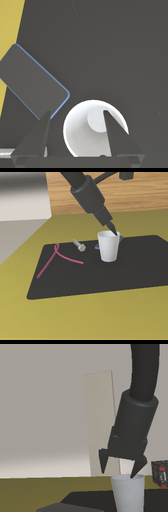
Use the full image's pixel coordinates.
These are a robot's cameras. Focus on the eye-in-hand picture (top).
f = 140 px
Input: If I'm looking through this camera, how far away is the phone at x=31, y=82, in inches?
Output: The camera is 9.8 inches from the phone at x=31, y=82.
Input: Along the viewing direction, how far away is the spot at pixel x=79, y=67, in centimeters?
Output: That's 24.3 centimeters.
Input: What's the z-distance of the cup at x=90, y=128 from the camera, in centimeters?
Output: 22.2 centimeters, roughly.
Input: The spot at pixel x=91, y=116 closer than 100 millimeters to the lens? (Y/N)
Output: N
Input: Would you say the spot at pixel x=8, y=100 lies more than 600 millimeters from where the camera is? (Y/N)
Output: N
